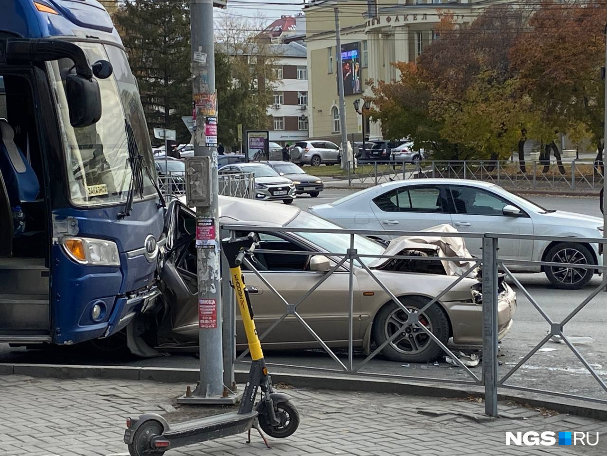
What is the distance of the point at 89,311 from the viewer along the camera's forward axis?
7.11 meters

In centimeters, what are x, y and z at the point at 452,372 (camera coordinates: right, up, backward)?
(135, -131, -771)

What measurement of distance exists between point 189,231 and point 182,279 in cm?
90

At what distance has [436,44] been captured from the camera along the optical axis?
126 feet

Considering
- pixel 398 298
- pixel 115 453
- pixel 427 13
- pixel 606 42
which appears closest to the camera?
pixel 115 453

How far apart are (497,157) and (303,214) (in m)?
28.1

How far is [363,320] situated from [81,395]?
2635mm

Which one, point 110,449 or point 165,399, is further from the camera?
point 165,399

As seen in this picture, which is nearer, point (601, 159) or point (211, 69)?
point (211, 69)

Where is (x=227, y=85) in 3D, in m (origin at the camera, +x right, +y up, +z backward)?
(-4.99, 9.40, -56.09)

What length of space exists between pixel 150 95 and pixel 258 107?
62.9 feet

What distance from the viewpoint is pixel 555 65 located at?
3194cm

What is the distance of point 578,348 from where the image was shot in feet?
20.6

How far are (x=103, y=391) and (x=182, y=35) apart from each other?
47.6m

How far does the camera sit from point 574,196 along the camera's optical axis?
101ft

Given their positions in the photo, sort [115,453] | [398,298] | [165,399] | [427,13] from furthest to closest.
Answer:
1. [427,13]
2. [398,298]
3. [165,399]
4. [115,453]

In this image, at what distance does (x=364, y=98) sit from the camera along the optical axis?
42031mm

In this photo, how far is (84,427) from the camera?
19.7 feet

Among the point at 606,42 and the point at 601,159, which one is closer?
the point at 606,42

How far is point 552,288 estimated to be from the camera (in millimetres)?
7262

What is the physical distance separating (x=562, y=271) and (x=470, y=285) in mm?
1013

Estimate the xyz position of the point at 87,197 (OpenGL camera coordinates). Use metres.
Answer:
(-1.83, 0.25, -7.20)

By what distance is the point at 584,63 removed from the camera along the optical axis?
3166 cm
